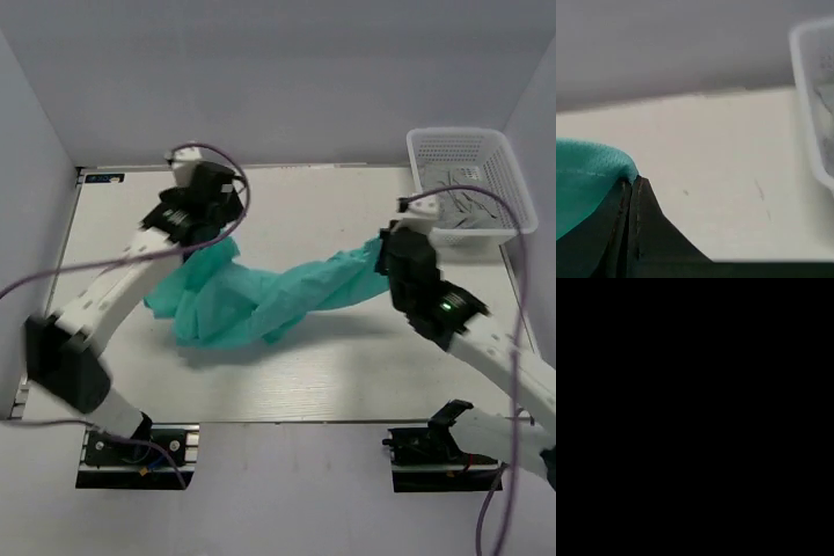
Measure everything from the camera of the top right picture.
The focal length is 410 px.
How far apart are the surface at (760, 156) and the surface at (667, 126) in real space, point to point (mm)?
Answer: 182 millimetres.
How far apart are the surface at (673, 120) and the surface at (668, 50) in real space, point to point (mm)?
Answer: 127 millimetres.
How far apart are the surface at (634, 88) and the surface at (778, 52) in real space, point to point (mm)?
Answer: 279 millimetres.
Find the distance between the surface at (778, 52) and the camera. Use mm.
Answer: 741 millimetres.
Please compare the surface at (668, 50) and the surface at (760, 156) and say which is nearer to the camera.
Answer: The surface at (760, 156).
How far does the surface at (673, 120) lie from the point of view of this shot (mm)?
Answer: 741 millimetres.
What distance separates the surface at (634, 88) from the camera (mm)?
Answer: 807 millimetres.
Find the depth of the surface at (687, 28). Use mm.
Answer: 712 millimetres.
